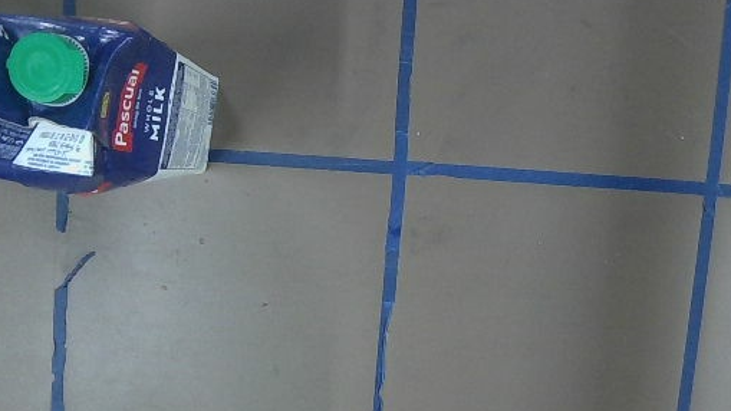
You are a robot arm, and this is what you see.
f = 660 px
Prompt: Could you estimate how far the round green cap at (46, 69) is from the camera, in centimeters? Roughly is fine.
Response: about 29 centimeters

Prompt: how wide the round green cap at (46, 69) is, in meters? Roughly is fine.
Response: about 0.04 meters

